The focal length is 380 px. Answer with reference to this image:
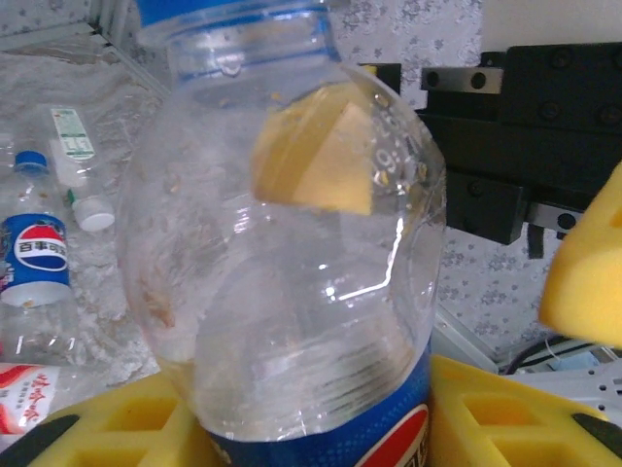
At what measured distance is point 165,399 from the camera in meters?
0.070

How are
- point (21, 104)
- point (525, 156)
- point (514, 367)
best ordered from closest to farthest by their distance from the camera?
point (525, 156)
point (21, 104)
point (514, 367)

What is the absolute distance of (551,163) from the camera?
0.407 ft

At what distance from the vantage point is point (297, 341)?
0.054 meters

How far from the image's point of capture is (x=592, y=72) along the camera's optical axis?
10.7 centimetres

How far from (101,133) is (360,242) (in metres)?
0.600

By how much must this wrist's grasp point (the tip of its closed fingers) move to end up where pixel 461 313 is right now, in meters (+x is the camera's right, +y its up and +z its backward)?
(0.298, -0.129, -0.689)

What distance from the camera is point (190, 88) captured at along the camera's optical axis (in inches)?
2.48

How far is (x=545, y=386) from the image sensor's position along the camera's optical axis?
396 millimetres

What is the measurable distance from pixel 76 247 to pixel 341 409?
488mm

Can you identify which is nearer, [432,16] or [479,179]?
[479,179]

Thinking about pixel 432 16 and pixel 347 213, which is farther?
pixel 432 16

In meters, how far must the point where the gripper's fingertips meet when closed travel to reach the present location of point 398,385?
0.038

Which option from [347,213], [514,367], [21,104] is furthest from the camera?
[514,367]

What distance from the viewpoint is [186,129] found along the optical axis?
0.205ft

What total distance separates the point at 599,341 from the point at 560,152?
0.082 meters

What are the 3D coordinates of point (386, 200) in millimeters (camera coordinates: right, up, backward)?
(11, 5, -62)

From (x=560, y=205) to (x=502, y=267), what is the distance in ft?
2.010

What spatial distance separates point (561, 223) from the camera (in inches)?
5.27

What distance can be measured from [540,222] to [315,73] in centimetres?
11.5

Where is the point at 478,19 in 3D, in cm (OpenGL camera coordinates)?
(21.1, 27.7, -48.7)

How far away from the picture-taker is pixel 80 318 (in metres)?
0.413

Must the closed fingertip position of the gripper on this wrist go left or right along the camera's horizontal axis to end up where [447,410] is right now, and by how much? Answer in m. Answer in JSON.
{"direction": "right", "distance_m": 0.021}

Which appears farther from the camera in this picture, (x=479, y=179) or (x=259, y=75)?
(x=479, y=179)

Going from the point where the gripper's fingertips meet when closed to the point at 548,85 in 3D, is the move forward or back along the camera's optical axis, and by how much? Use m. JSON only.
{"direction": "forward", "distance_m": 0.023}

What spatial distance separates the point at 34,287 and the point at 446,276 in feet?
2.136

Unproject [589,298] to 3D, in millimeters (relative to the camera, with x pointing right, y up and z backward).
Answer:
(41, -10, -57)
